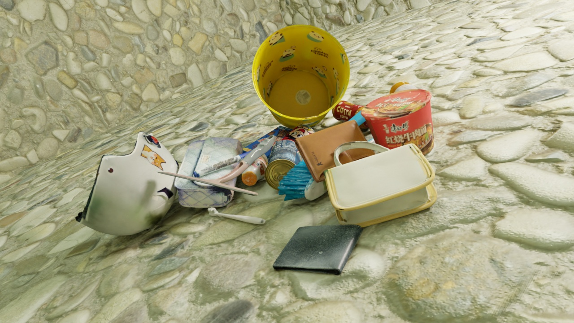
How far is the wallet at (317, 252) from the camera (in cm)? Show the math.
Opposite edges: (273, 267), (362, 228)
Physical span parallel to the image plane ≈ 14.9 cm
Span in pixels = √((362 - 273)² + (267 - 228)²) = 97 px
Focal length ≈ 410 px
Distance from the camera = focal length × physical span / span in pixels = 410 × 14.9 / 97 = 63.0 cm
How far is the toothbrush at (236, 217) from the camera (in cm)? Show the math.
Opposite edges: (207, 210), (265, 221)
Physical span parallel to the image plane ≈ 11.9 cm
Span in pixels = √((265 - 207)² + (221 - 210)²) = 59 px
Distance from the camera = focal length × physical span / span in pixels = 410 × 11.9 / 59 = 82.7 cm
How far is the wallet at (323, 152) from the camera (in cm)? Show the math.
Opposite edges: (305, 163), (362, 132)
Physical span parallel to the image plane ≈ 12.4 cm
Span in pixels = √((362 - 305)² + (163 - 132)²) = 65 px
Distance from the camera = focal length × physical span / span in pixels = 410 × 12.4 / 65 = 78.2 cm
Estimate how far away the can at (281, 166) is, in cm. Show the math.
Opposite edges: (294, 142), (265, 180)
Physical span parallel to the image plane ≈ 10.6 cm
Span in pixels = √((294 - 265)² + (180 - 142)²) = 48 px
Distance from the camera = focal length × physical span / span in pixels = 410 × 10.6 / 48 = 90.5 cm
